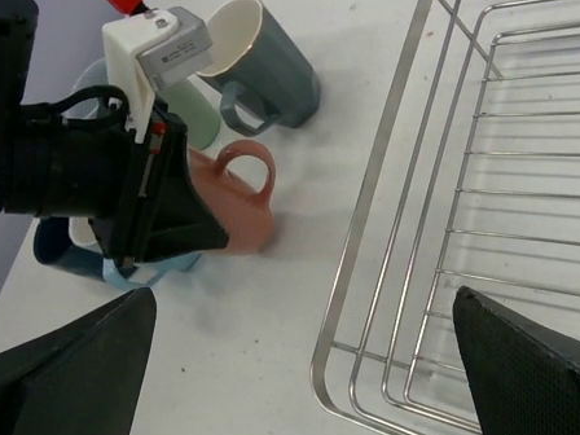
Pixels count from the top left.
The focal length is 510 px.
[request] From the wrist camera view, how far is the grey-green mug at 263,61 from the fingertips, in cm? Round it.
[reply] 32
